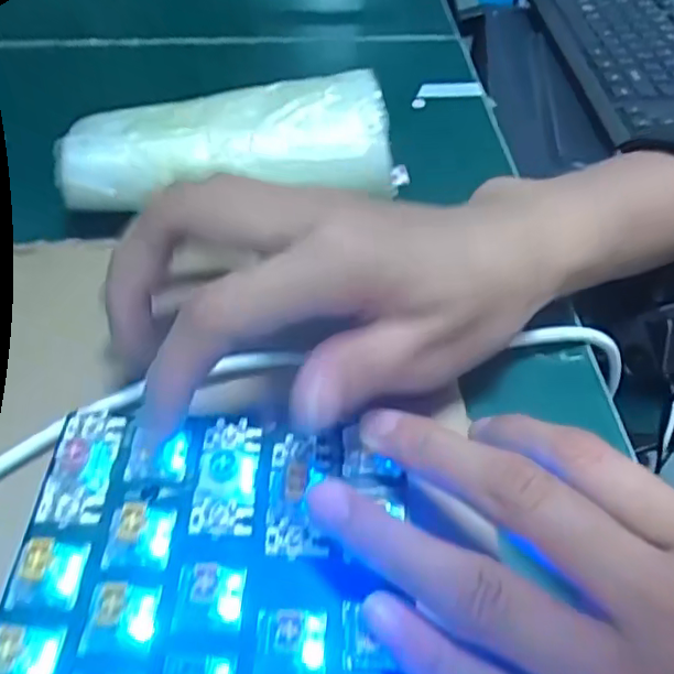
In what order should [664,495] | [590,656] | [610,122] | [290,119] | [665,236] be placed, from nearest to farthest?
[590,656] < [664,495] < [665,236] < [290,119] < [610,122]

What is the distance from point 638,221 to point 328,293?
127 mm

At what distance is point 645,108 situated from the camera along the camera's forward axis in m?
0.51

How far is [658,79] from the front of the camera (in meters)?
0.54

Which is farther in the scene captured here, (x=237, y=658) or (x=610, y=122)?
(x=610, y=122)

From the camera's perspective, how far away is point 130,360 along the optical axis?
187 millimetres

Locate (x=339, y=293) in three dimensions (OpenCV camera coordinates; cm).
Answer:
(0.1, -1.1, 16.1)

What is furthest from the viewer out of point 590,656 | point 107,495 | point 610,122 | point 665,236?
point 610,122

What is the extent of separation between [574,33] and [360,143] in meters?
0.48

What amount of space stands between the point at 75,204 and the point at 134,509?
145mm

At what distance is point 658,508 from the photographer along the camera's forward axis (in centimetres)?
14.1

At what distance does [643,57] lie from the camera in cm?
56.6

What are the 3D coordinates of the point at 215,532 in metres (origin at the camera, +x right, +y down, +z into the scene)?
(-0.030, 0.048, 0.159)

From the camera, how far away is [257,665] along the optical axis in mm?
140

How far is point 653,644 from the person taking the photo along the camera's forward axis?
121 mm

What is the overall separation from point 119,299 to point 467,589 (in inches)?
4.62

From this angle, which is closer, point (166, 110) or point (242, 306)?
point (242, 306)

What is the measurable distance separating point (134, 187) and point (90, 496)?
0.12m

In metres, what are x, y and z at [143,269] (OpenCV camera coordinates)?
(-0.053, -0.018, 0.176)

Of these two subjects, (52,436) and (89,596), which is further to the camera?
(52,436)

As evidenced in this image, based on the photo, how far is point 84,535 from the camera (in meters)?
0.16

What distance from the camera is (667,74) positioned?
54.8 centimetres

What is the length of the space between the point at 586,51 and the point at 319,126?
1.494 feet
